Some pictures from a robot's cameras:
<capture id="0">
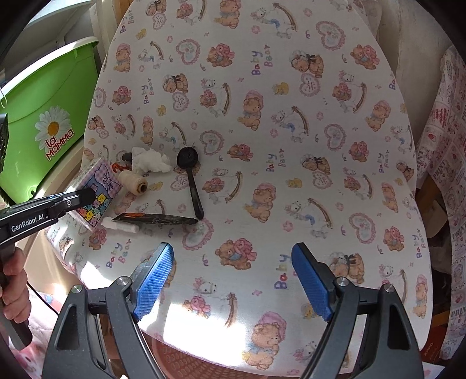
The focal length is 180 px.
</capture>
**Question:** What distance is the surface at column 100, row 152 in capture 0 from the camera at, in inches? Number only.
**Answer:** 11.0

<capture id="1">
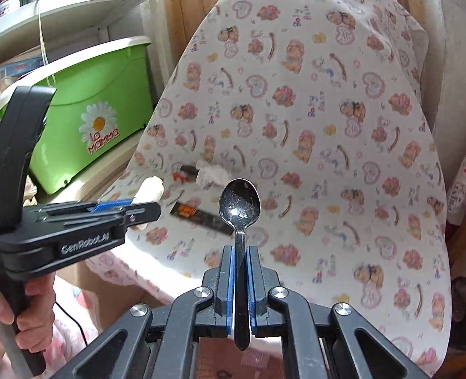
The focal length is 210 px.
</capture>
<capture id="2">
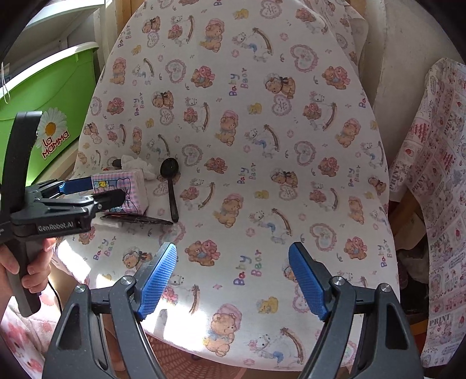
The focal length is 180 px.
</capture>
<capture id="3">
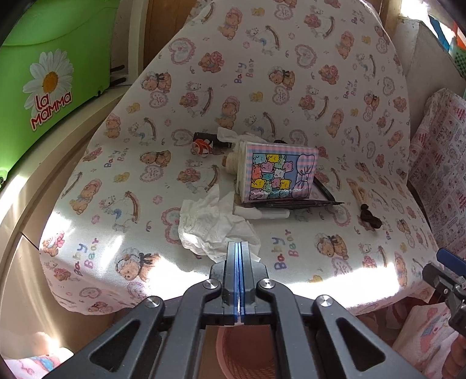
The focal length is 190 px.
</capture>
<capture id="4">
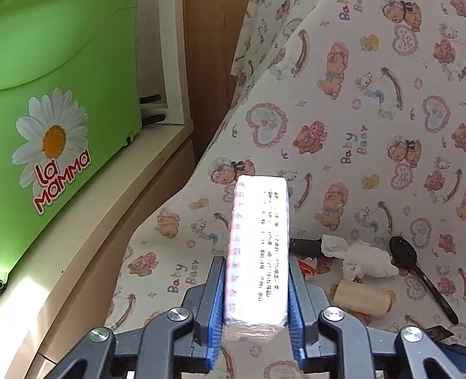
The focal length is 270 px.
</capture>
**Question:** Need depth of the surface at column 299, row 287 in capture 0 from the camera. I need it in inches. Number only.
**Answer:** 4.8

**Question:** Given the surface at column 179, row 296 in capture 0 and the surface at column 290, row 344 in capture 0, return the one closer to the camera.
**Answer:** surface at column 290, row 344 in capture 0

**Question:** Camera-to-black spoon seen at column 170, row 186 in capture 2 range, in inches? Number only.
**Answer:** 8.9

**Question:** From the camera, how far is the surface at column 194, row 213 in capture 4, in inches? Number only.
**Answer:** 10.0

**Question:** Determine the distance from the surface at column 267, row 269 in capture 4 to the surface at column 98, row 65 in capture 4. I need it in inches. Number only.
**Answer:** 12.1

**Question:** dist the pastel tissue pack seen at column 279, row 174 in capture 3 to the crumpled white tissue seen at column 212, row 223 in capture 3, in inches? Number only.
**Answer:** 2.8

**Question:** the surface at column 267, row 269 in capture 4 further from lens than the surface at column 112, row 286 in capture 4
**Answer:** No.

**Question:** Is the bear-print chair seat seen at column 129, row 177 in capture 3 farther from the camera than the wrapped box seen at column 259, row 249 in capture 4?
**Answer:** Yes.

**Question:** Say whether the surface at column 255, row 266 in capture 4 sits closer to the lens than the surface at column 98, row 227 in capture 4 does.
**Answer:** Yes.

